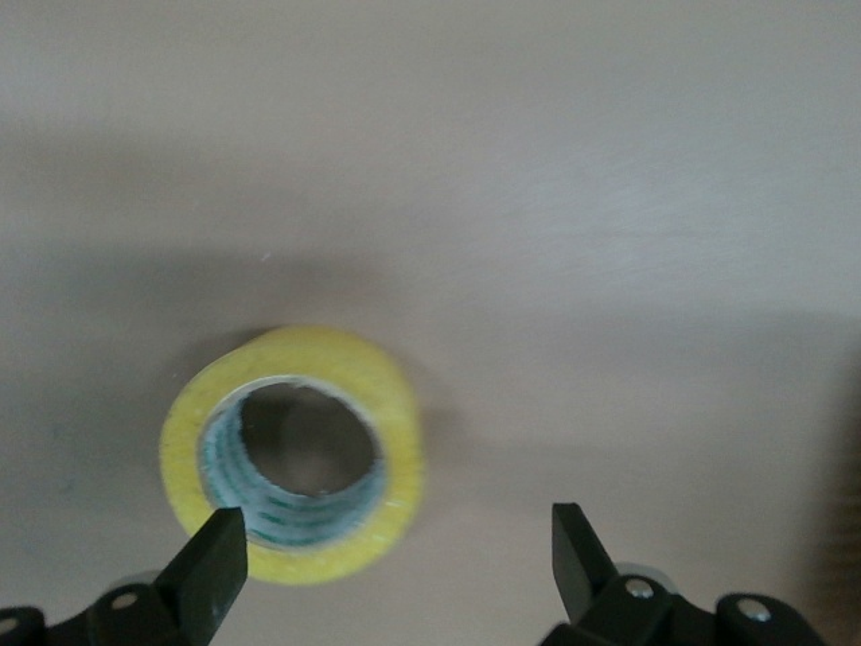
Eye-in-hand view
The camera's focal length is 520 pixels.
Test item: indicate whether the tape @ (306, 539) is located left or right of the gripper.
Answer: Looks like left.
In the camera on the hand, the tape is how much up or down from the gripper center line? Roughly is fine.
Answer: I'd say 43 mm down.
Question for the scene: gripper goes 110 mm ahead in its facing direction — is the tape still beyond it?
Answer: no
